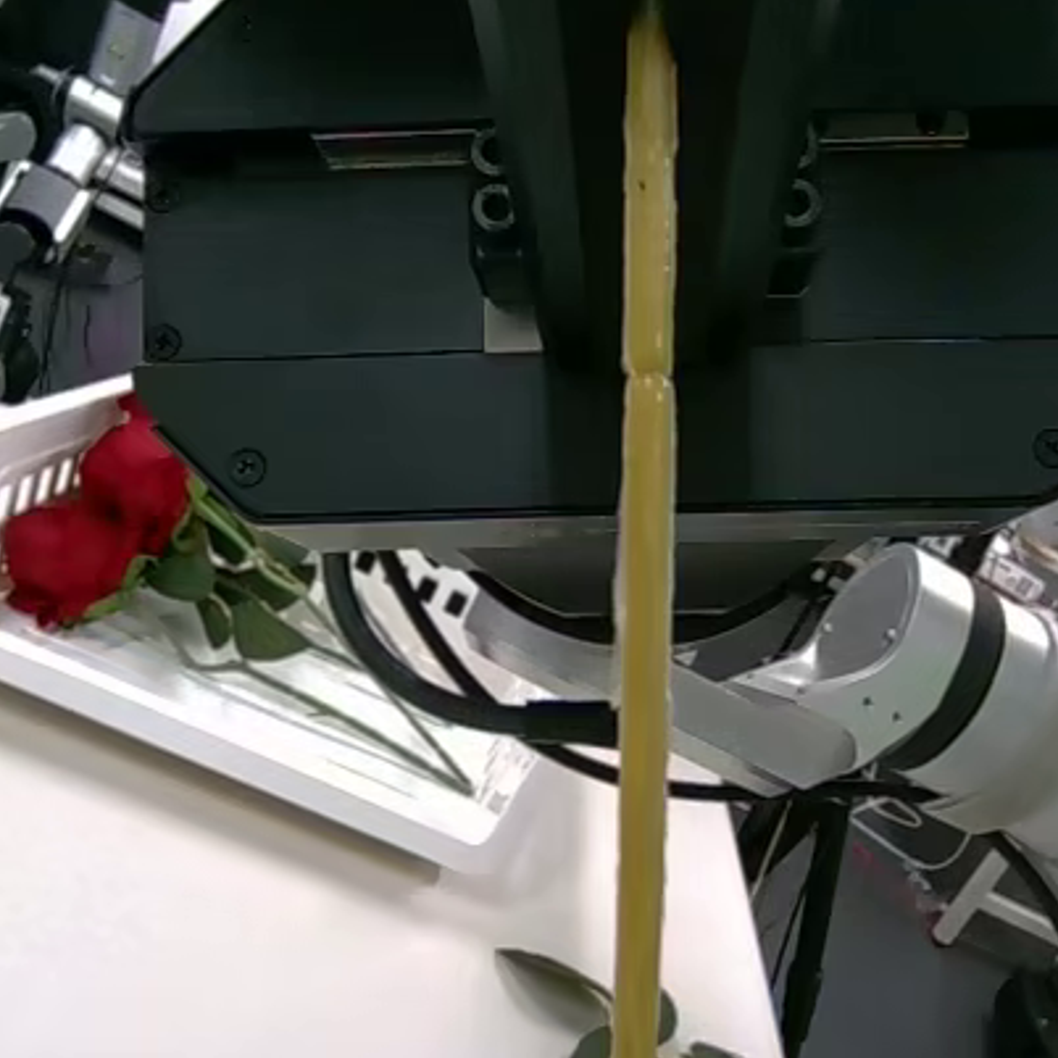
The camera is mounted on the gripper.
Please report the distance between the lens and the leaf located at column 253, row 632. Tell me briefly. Roughly 631 mm from the viewpoint.
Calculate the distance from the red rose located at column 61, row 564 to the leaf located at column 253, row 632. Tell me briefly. 113 mm
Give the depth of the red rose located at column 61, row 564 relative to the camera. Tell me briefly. Around 591 mm.
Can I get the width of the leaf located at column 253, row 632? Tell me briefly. Around 30 mm, I'd say.
